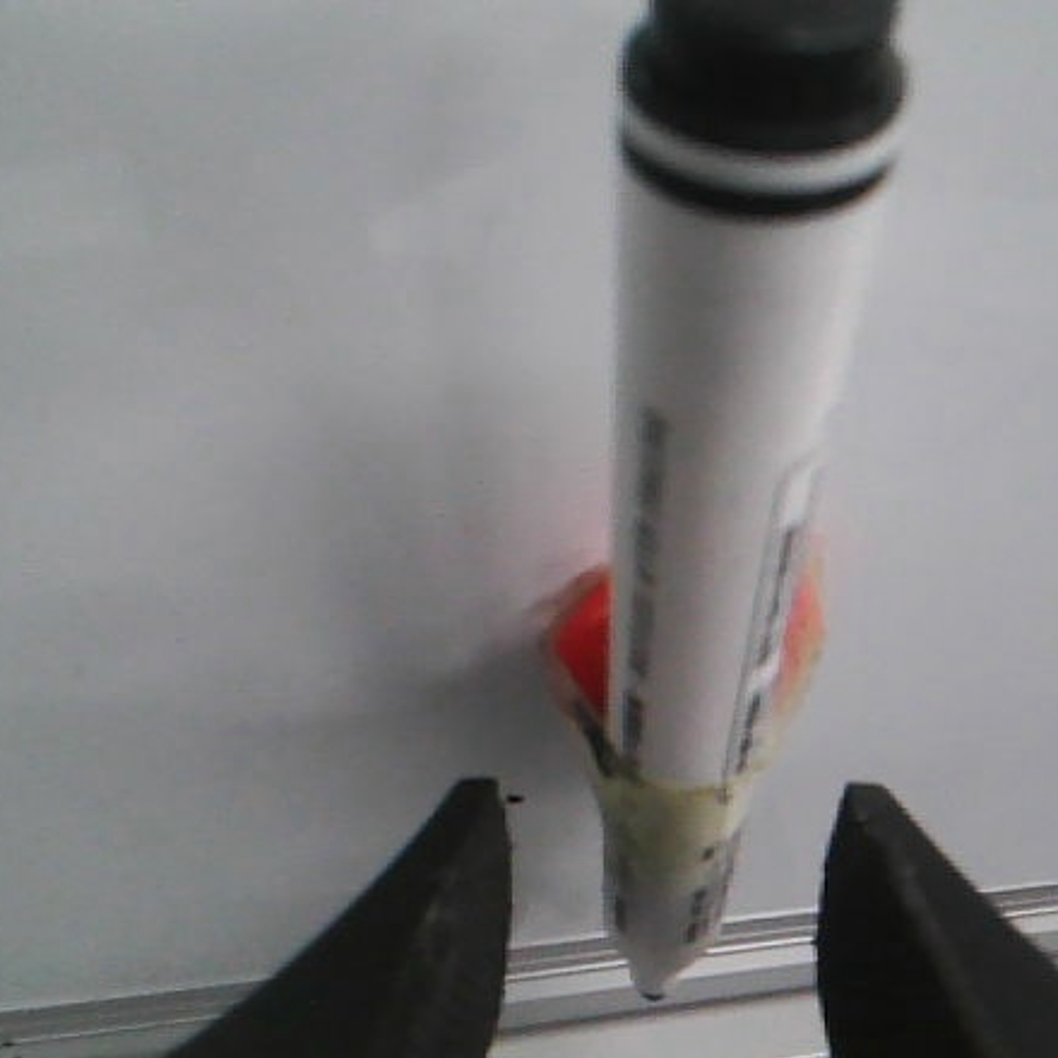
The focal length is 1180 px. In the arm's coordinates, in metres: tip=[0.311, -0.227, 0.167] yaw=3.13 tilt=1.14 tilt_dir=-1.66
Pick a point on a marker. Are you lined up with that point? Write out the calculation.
Marker: at (724, 482)
Spot straight below the gripper: (672, 866)
Offset right in the picture ≈ -0.009 m (measured parallel to the ground, though from here the point appears right of the landing spot)
Offset up in the picture ≈ -0.004 m
Picture right, in the arm's axes = (cos(yaw), sin(yaw)) = (cos(3.13), sin(3.13)) = (-1.000, 0.012)
Picture up, in the arm's axes = (-sin(yaw), cos(yaw)) = (-0.012, -1.000)
Move = offset right × picture right + offset up × picture up = -0.009 × (-1.000, 0.012) + (-0.004) × (-0.012, -1.000) = (0.009, 0.004) m
New position = tip + move = (0.311, -0.227) + (0.009, 0.004) = (0.320, -0.223) m
Length of the move = √(0.009² + 0.004²) = 0.010 m
Lined up (within 0.02 m)? 0.010 < 0.02, so yes
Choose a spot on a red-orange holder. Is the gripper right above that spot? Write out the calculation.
Red-orange holder: at (575, 645)
Spot straight below the gripper: (672, 866)
Offset right in the picture ≈ -0.012 m
Offset up in the picture ≈ 0.018 m
Picture right, in the arm's axes = (cos(yaw), sin(yaw)) = (cos(3.13), sin(3.13)) = (-1.000, 0.012)
Picture up, in the arm's axes = (-sin(yaw), cos(yaw)) = (-0.012, -1.000)
Move = offset right × picture right + offset up × picture up = -0.012 × (-1.000, 0.012) + 0.018 × (-0.012, -1.000) = (0.012, -0.018) m
New position = tip + move = (0.311, -0.227) + (0.012, -0.018) = (0.323, -0.245) m
Length of the move = √(0.012² + (-0.018)²) = 0.022 m
Lined up (within 0.02 m)? 0.022 ≥ 0.02, so no
